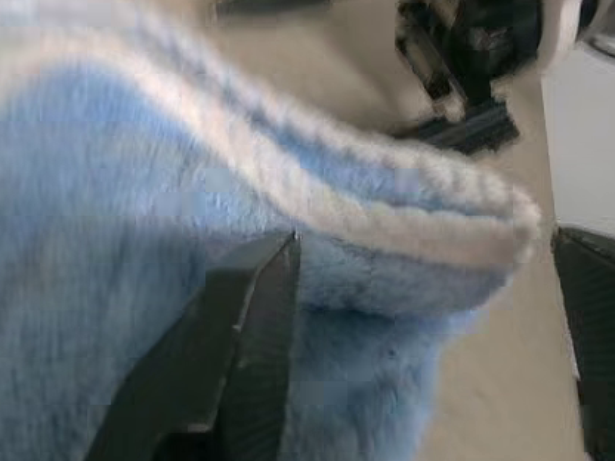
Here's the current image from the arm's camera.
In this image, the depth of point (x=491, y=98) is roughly 21.4 centimeters.
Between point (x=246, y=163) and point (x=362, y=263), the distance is 3.1 centimeters.
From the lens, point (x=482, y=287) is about 11.7 centimeters away.
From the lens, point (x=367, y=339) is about 12.2 centimeters away.
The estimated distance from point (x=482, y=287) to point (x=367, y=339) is 2.6 centimeters.
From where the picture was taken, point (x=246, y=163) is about 12.0 centimeters away.
